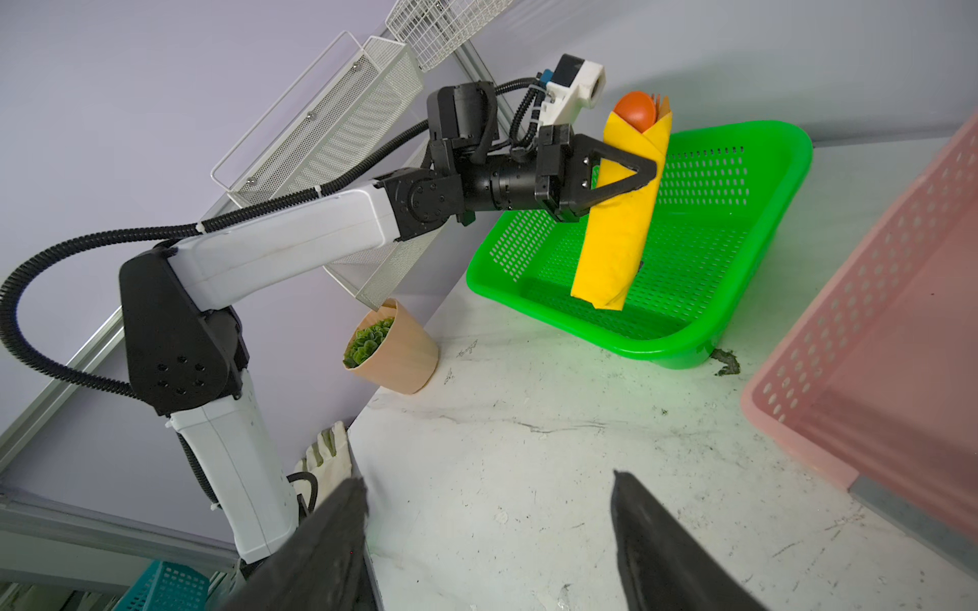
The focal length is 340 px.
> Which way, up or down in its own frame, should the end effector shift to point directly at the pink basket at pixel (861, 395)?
To aim directly at the pink basket at pixel (861, 395), the end effector must shift, in its own frame, down.
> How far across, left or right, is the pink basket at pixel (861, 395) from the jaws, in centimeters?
Should be 28.6 centimeters right.
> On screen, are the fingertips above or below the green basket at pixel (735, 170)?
In the photo, the fingertips are below the green basket at pixel (735, 170).
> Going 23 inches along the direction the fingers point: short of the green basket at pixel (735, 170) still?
No
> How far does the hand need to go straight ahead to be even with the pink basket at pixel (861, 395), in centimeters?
Around 13.2 centimeters to go.
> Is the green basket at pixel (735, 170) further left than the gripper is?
No
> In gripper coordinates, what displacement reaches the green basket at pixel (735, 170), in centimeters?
Shift 27.6 centimeters right, 3.4 centimeters up and 32.1 centimeters forward.
